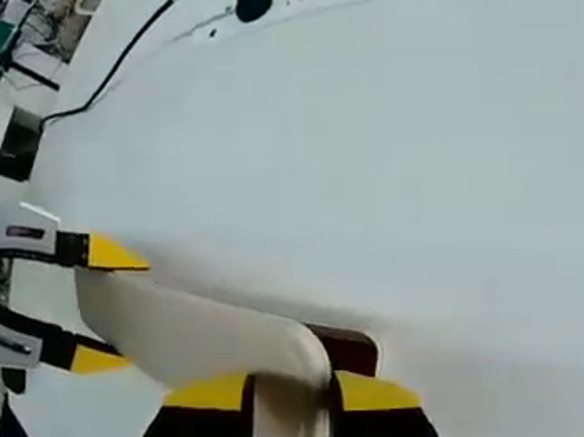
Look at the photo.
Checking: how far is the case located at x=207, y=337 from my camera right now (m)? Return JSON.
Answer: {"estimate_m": 0.146}
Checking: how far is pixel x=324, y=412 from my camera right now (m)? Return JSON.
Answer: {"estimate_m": 0.108}
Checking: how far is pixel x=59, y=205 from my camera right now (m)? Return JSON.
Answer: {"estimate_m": 0.429}
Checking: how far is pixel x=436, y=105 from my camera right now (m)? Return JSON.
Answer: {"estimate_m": 0.191}
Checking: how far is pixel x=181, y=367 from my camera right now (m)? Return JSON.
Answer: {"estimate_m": 0.156}
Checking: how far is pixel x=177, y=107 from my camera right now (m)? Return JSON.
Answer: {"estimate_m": 0.321}
